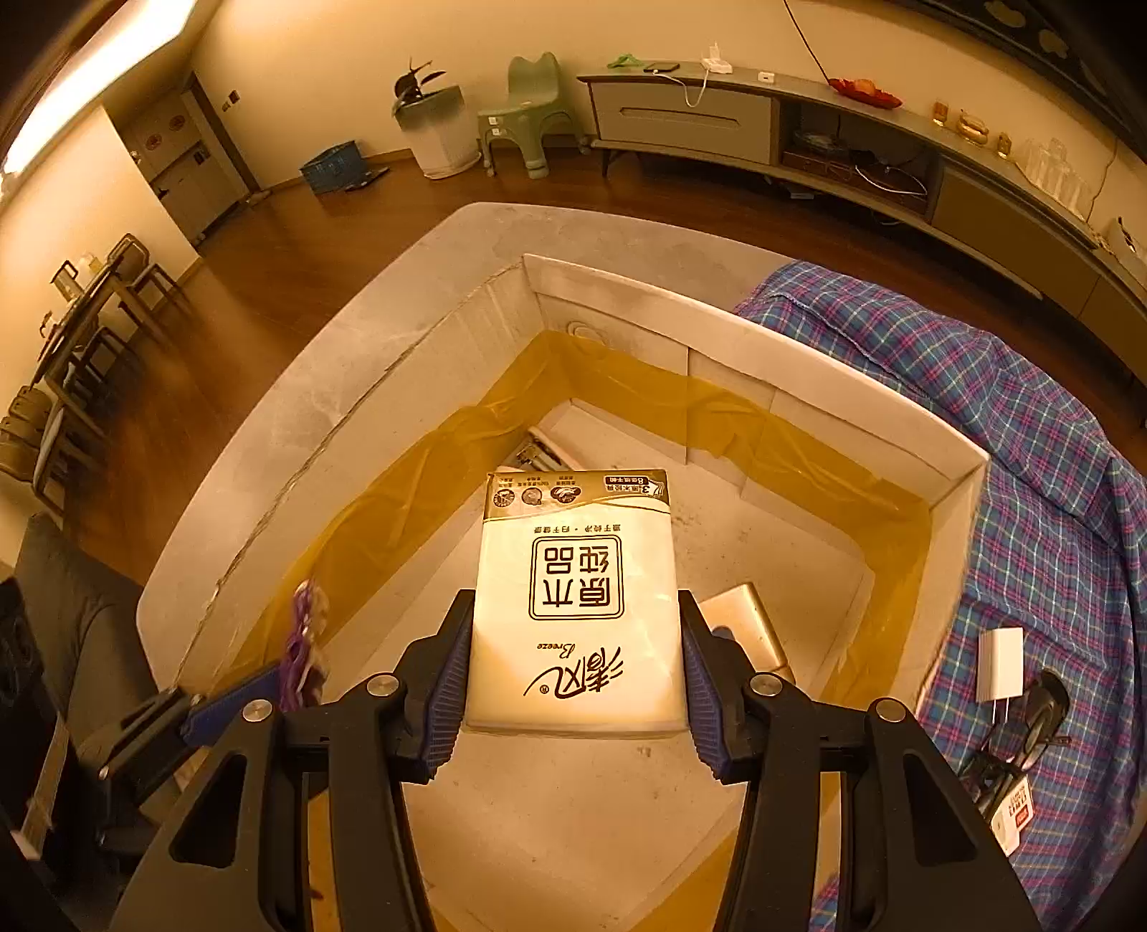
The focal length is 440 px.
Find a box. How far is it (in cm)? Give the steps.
Pixel: (575, 645)
Endpoints: (474, 605), (676, 600)
Apparent size = sqrt((676 - 474)^2 + (605 - 600)^2) = 202 px
Physical size: about 4.9 cm
Depth = focal length * physical size / apparent size = 440 * 4.9 / 202 = 10.7 cm
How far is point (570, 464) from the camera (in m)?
0.246
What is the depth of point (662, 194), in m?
1.245
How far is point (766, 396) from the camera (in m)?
0.166
